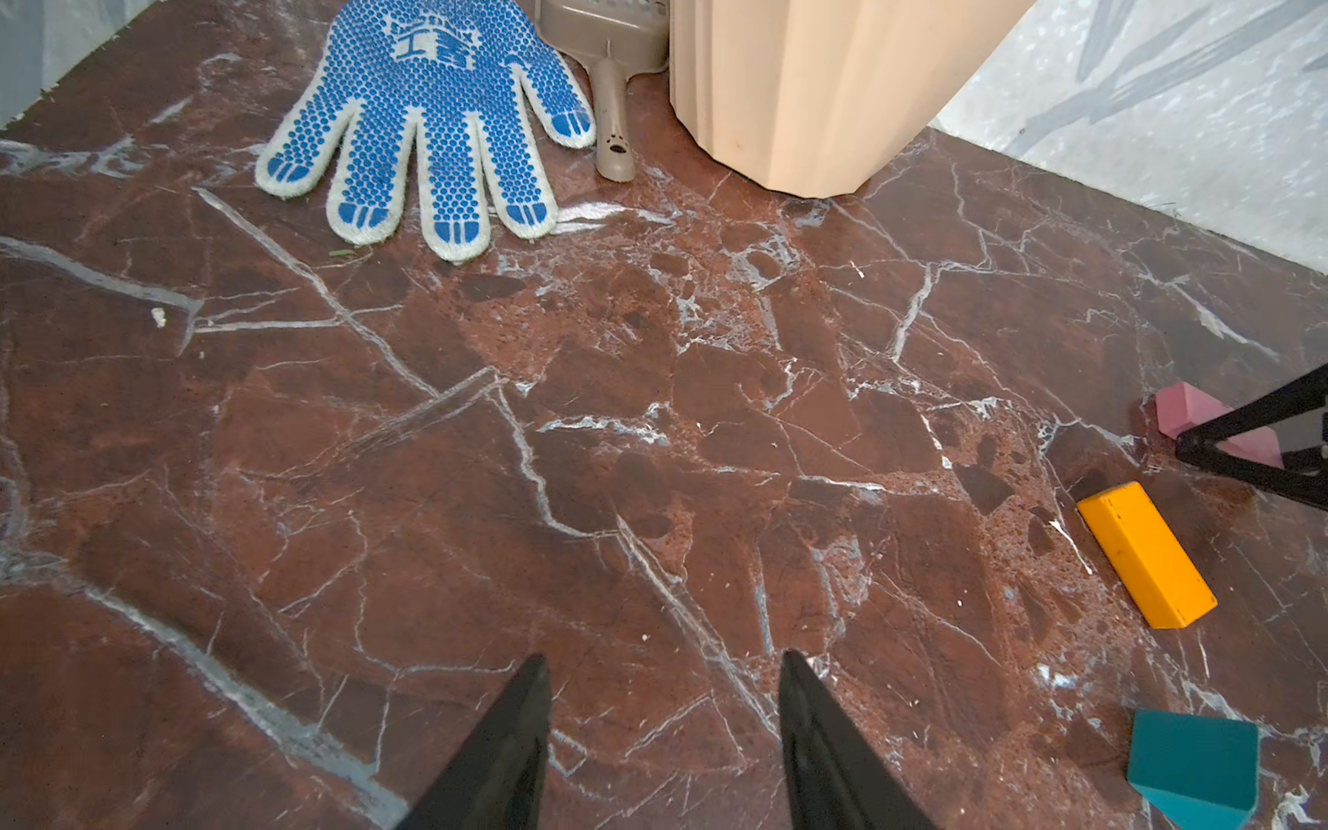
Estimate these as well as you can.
<question>If you push the blue dotted glove toward the centre of the photo, on which side of it are you, right or left?</question>
<answer>Left.</answer>
<question>Suppose a gust pushed the teal block at (1192,756) rightward in the camera's view. Would that bring it nearer to the blue dotted glove side to side?</question>
<answer>No.</answer>
<question>To set a cup down as far from the orange block at (1169,589) as possible, which side of the image should it go on, right or left?</question>
<answer>Left.</answer>
<question>Poking the teal block at (1192,756) so it moves toward the image's vertical centre line: left or right side?</question>
<answer>Right.</answer>
